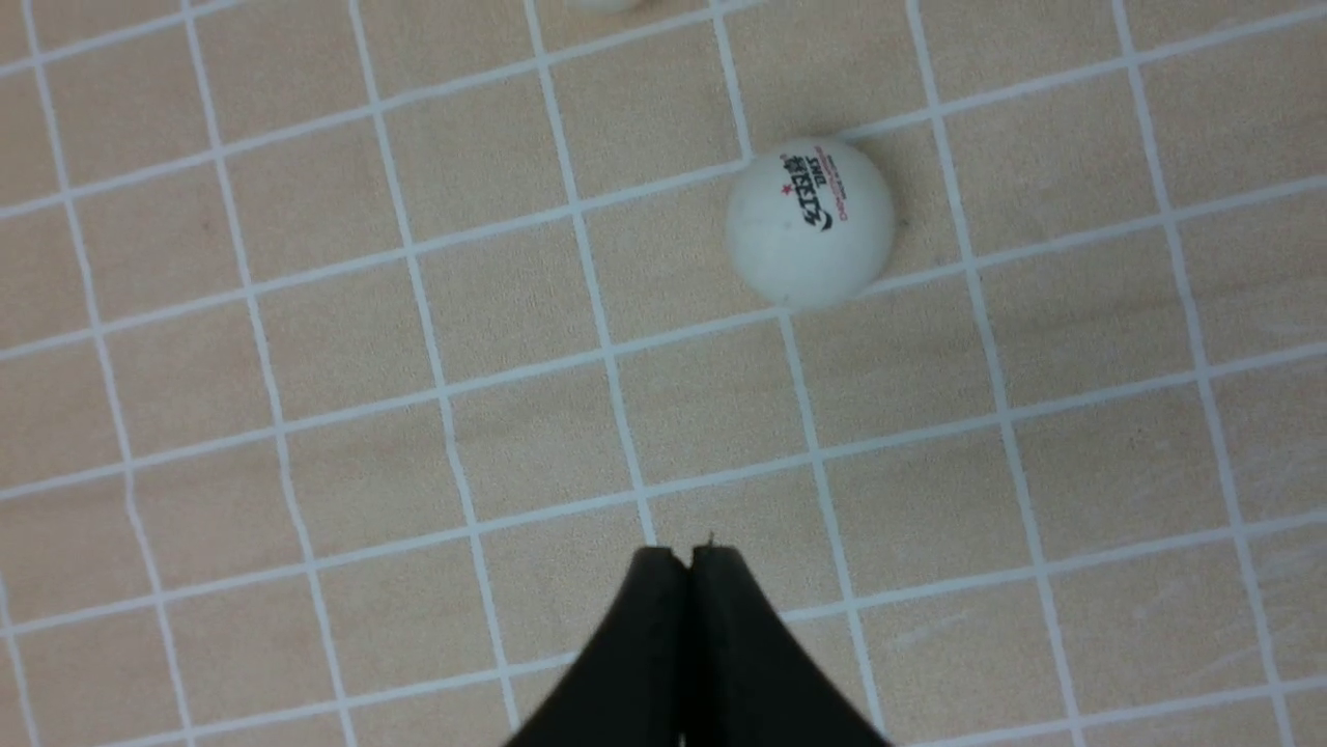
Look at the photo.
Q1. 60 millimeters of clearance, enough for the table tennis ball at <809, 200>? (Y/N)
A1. Y.

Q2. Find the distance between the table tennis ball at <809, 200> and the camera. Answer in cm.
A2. 20.4 centimeters.

